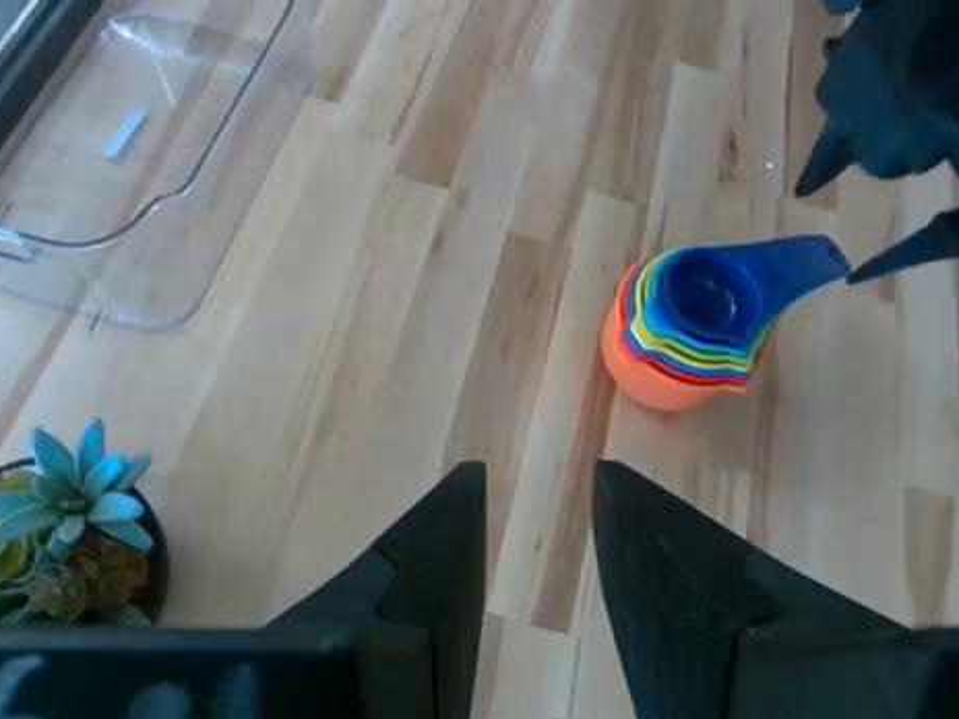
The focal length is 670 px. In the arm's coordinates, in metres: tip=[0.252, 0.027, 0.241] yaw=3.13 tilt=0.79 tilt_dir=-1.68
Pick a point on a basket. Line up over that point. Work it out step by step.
Basket: at (131, 186)
Where the gripper would land: (458, 627)
Offset right in the image: about -0.211 m
Offset up in the image: about 0.255 m
Image right, in the arm's axes = (cos(yaw), sin(yaw)) = (cos(3.13), sin(3.13)) = (-1.000, 0.012)
Image up, in the arm's axes = (-sin(yaw), cos(yaw)) = (-0.012, -1.000)
Move = offset right * image right + offset up * image up = -0.211 * (-1.000, 0.012) + 0.255 * (-0.012, -1.000) = (0.208, -0.258) m
New position = tip + move = (0.252, 0.027) + (0.208, -0.258) = (0.460, -0.231) m
Distance to move = sqrt(0.208^2 + (-0.258)^2) = 0.331 m
Lined up before the move (within 0.02 m)? 0.331 >= 0.02, so no
